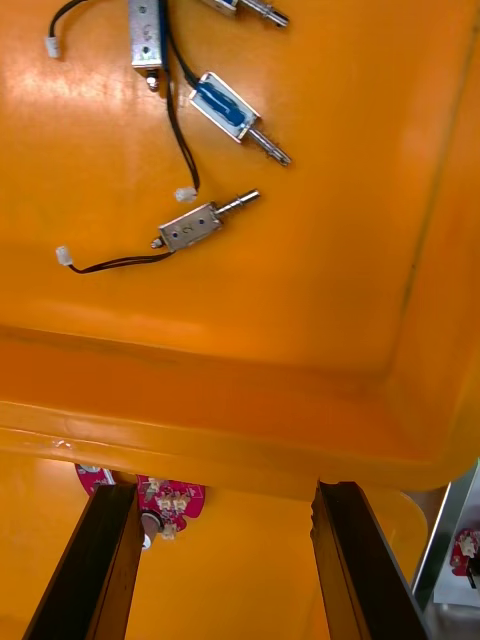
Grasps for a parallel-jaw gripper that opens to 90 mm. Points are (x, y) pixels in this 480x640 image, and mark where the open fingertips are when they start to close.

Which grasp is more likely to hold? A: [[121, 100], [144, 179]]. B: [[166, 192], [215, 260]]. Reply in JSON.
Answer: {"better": "B", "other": "misses"}

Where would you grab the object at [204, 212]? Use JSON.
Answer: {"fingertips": [[196, 183], [228, 249]]}

